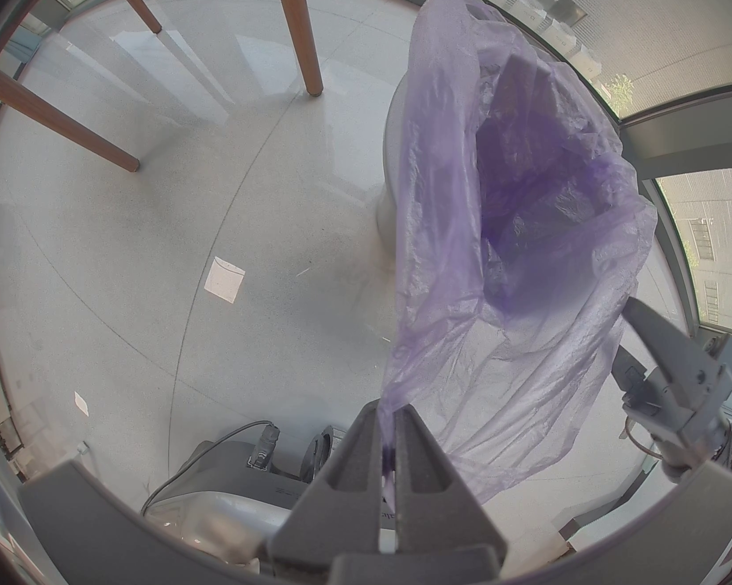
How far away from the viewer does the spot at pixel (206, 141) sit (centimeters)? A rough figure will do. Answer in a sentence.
From where the picture was taken, the spot at pixel (206, 141) is about 38cm away.

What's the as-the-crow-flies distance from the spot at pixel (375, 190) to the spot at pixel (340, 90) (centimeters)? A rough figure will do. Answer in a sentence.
As the crow flies, the spot at pixel (375, 190) to the spot at pixel (340, 90) is 26cm.

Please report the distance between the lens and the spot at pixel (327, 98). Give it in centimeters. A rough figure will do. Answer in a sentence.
In this image, the depth of the spot at pixel (327, 98) is roughly 40cm.

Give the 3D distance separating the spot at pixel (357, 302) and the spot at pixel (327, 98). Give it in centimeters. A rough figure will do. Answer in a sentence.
The 3D distance between the spot at pixel (357, 302) and the spot at pixel (327, 98) comes to 45cm.

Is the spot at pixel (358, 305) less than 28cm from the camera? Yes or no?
No.

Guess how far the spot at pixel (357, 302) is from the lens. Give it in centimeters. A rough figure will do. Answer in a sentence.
The spot at pixel (357, 302) sits 45cm from the camera.

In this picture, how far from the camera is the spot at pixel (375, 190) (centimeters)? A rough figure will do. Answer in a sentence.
The distance between the lens and the spot at pixel (375, 190) is 44cm.

